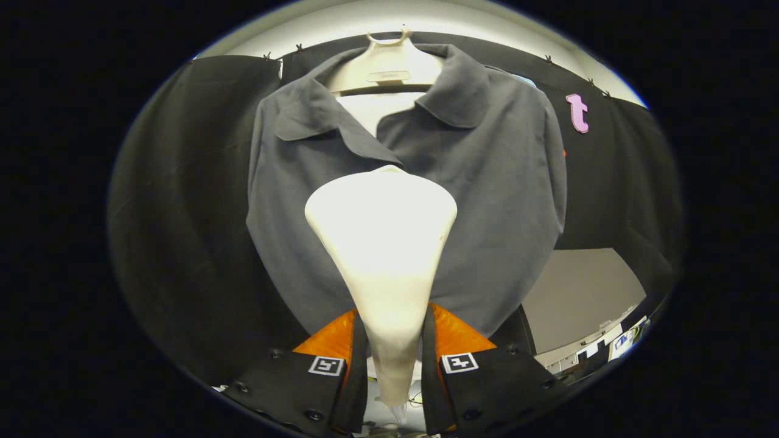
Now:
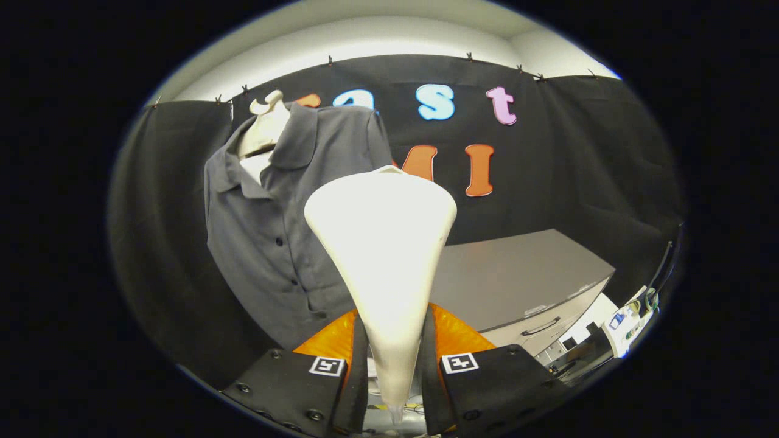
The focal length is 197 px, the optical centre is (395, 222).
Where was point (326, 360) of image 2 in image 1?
on the gripper
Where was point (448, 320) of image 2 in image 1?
on the gripper
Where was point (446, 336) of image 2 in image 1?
on the gripper
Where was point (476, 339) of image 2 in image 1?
on the gripper
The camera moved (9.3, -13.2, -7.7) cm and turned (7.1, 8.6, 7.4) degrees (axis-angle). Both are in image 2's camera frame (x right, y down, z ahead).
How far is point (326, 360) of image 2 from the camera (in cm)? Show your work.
In image 1: it moves with the camera, so can't triangulate
Estimated depth: about 6.5 cm
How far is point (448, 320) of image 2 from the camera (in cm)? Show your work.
In image 1: it moves with the camera, so can't triangulate
Estimated depth: about 11.1 cm
